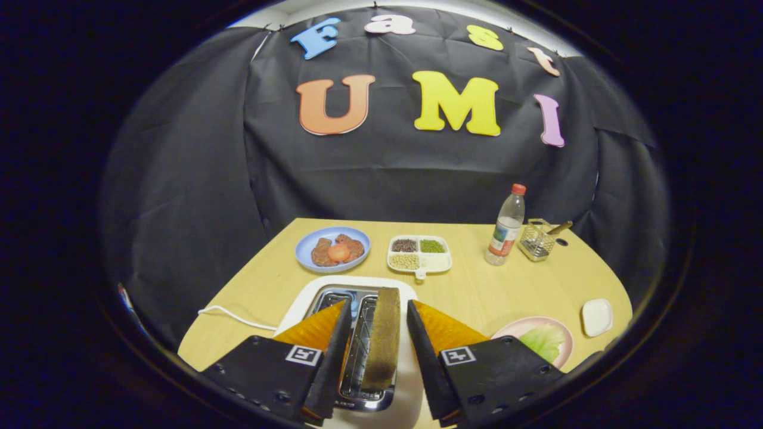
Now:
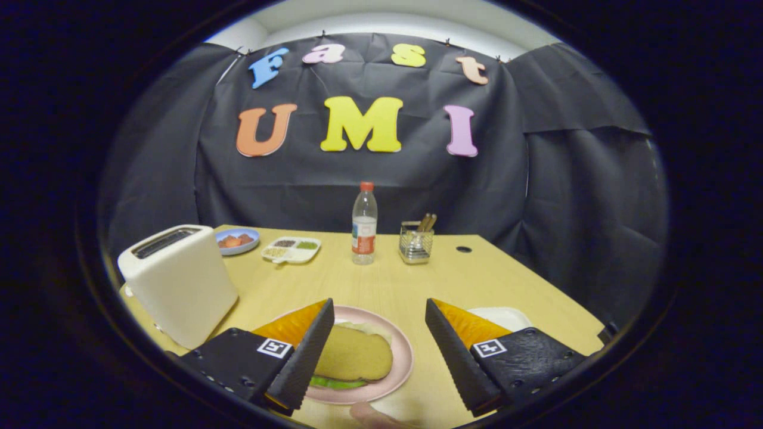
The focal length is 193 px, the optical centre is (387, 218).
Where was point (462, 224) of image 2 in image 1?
[545, 211]
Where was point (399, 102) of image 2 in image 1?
[494, 85]
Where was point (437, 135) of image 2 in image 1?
[531, 123]
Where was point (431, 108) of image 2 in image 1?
[521, 94]
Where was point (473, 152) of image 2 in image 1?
[561, 143]
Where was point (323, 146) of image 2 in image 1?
[417, 125]
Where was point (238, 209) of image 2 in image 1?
[312, 197]
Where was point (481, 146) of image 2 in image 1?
[566, 137]
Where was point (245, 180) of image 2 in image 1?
[320, 164]
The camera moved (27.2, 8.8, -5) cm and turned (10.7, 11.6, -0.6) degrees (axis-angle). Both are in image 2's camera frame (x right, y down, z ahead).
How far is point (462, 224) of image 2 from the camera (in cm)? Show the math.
Match in image 1: (545, 211)
Lens distortion: too large to triangulate
Depth by eye: about 92.3 cm
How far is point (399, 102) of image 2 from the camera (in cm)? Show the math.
Match in image 1: (494, 85)
Lens distortion: too large to triangulate
Depth by eye: about 74.7 cm
